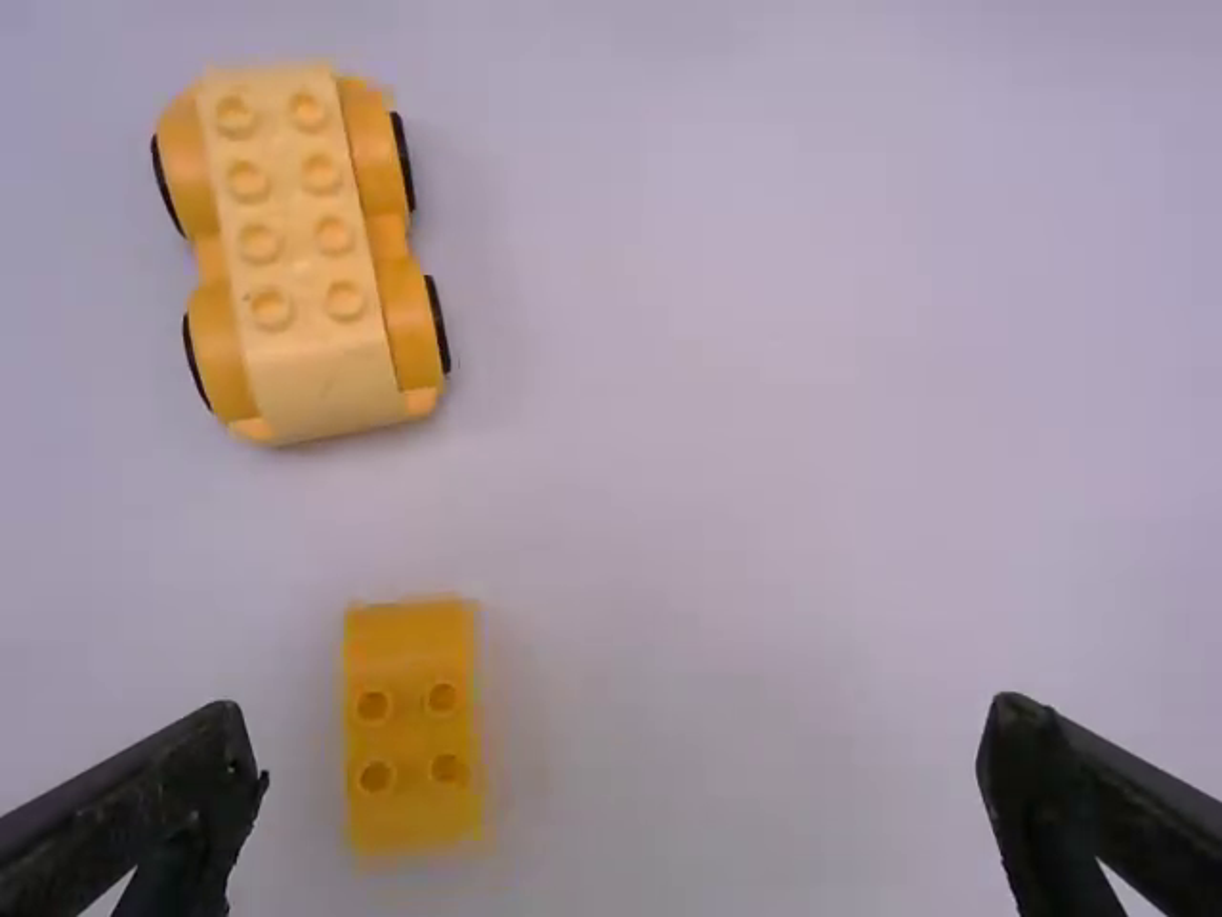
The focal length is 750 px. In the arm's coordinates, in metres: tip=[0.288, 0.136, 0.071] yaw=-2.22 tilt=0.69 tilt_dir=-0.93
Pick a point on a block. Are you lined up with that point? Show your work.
Block: pixel (413, 725)
Where the gripper would land, going straight down: (526, 681)
Gap right in the picture ≈ -0.028 m
Gap up in the picture ≈ -0.008 m
Picture right, in the arm's axes = (cos(yaw), sin(yaw)) = (cos(-2.22), sin(-2.22)) = (-0.605, -0.797)
Picture up, in the arm's axes = (-sin(yaw), cos(yaw)) = (0.797, -0.605)
Move = gap right × picture right + gap up × picture up = -0.028 × (-0.605, -0.797) + (-0.008) × (0.797, -0.605) = (0.011, 0.027) m
New position = tip + move = (0.288, 0.136) + (0.011, 0.027) = (0.299, 0.163) m
Length of the move = √(0.011² + 0.027²) = 0.029 m
Lined up (within 0.02 m)? 0.029 ≥ 0.02, so no
